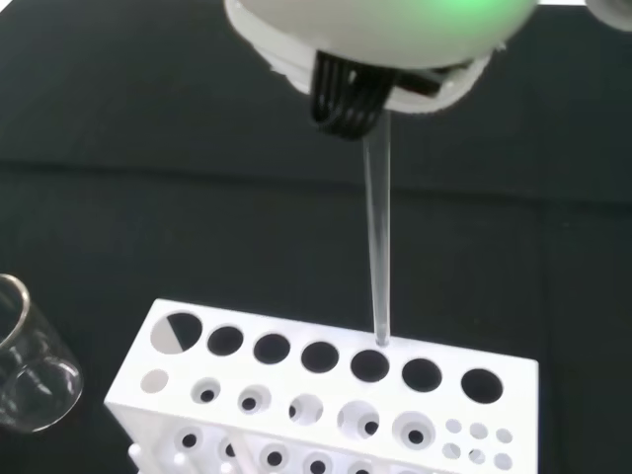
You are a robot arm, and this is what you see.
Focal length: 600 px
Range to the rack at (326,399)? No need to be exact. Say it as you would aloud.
Thirty-three centimetres.
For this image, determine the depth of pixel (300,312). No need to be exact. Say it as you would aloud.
Forty-seven centimetres.
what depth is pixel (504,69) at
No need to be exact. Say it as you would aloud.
Sixty-six centimetres.
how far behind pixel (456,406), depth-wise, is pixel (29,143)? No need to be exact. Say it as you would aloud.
Thirty-two centimetres.
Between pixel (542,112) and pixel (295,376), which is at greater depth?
Pixel (542,112).
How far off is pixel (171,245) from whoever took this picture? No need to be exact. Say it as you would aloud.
Fifty-three centimetres.
